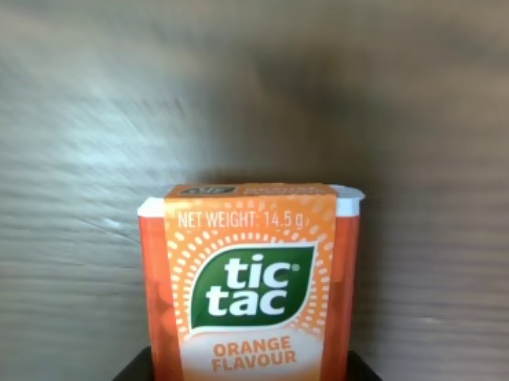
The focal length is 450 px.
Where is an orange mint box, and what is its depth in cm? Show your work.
Position in the image: (248, 242)
Endpoints: (150, 322), (350, 322)
Apparent size = 350 - 150 = 200 px
Physical size: about 3.4 cm
Depth = focal length * physical size / apparent size = 450 * 3.4 / 200 = 7.7 cm
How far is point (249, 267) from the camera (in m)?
0.072
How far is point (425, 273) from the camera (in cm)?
11.8
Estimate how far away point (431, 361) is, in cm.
12.2
